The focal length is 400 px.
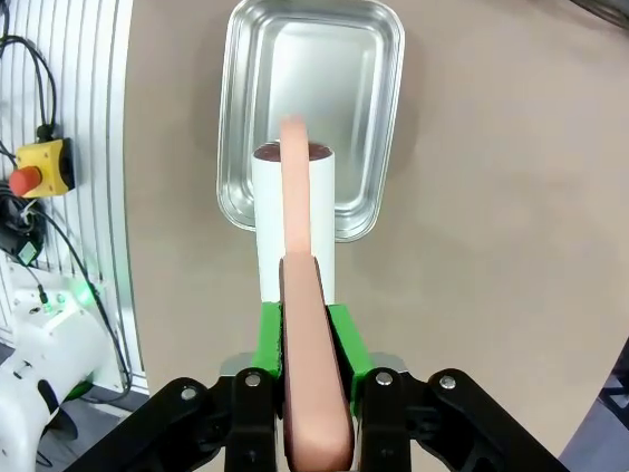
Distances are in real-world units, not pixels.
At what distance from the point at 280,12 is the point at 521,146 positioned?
0.237 m

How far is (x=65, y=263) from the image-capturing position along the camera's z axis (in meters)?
0.586

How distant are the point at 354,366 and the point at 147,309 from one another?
36.6 cm

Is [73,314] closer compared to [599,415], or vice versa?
[73,314]

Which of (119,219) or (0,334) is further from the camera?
(0,334)

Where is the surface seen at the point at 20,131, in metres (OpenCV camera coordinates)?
(-0.472, -0.167, 0.513)

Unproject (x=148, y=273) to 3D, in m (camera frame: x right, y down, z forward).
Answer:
(-0.176, 0.040, 0.405)

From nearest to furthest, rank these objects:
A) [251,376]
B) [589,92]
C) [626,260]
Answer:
[251,376], [589,92], [626,260]

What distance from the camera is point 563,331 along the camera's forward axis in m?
0.383

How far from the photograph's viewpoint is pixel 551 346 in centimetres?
39.1

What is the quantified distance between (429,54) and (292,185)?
21.4 cm

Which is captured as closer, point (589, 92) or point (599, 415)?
point (589, 92)

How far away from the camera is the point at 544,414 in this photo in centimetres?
42.8

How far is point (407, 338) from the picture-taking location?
1.321ft

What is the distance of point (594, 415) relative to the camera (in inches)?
58.55

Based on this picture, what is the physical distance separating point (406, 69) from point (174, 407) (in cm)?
30.7

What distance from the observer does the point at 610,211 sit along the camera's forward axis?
33.2cm

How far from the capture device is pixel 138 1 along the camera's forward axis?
30.8cm

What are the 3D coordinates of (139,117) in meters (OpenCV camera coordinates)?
(-0.165, -0.112, 0.348)

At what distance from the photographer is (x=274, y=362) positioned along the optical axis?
11.9 centimetres

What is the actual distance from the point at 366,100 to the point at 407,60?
5.0cm

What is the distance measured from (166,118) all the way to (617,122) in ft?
1.412

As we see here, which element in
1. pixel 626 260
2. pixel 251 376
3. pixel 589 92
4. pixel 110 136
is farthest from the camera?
pixel 110 136
